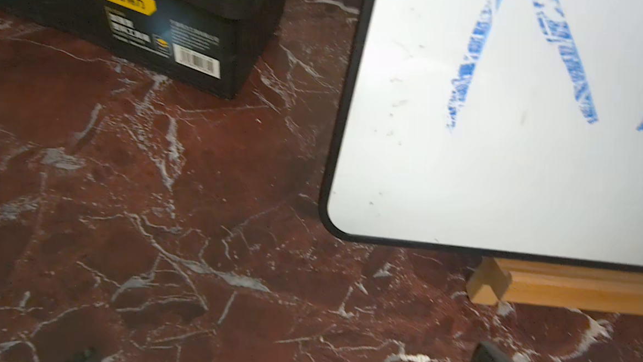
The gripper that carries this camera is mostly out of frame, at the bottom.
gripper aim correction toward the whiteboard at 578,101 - Right: 0.15 metres / up: 0.02 metres
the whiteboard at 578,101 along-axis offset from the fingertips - 0.12 metres
